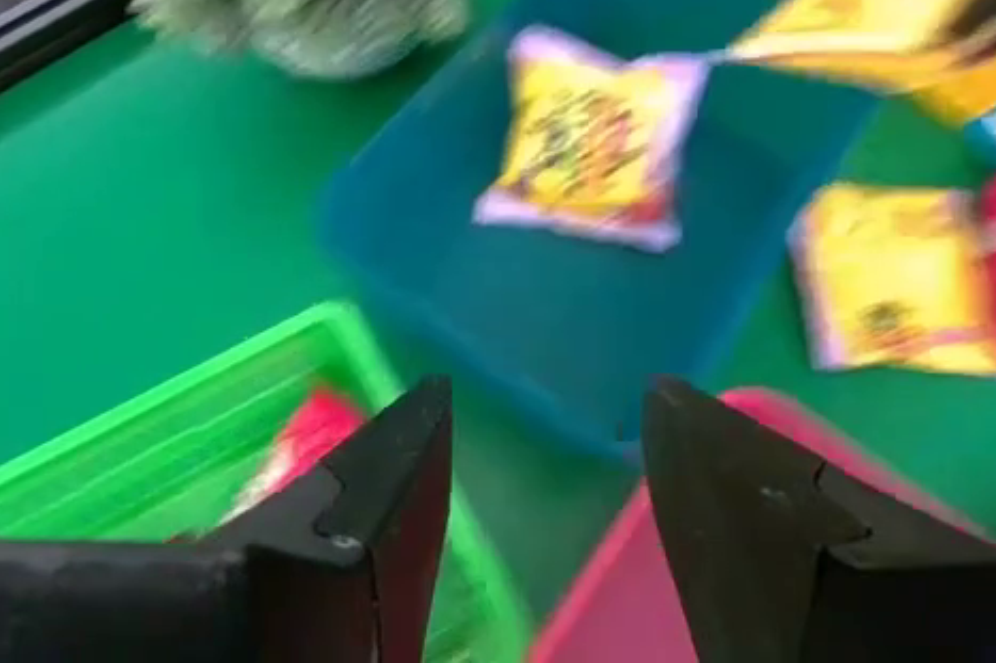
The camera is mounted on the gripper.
<question>Would the green slotted bin near x=141, y=478 be cut away before the middle if you cropped the photo bit by bit from its right side?</question>
<answer>No</answer>
<question>Imagine arms parked at each side of the frame. Which arm, left or right, would need to stretch more to reach the yellow wrapper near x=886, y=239?</question>
<answer>Left</answer>
<question>From the camera's own point of view, is the yellow wrapper toward its right or left?</question>
<answer>Right</answer>
